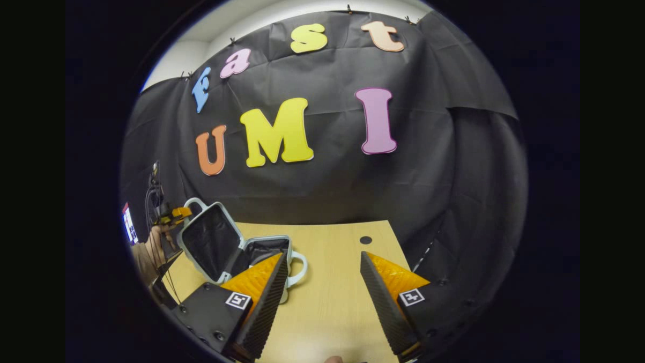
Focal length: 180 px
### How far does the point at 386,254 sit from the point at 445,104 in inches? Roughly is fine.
35 in

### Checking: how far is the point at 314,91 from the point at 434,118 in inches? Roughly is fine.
23 in

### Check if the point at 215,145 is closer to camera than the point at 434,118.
no

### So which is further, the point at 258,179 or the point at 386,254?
the point at 258,179

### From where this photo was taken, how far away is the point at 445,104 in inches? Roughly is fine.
26 in

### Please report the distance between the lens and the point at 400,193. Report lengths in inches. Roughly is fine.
32 in

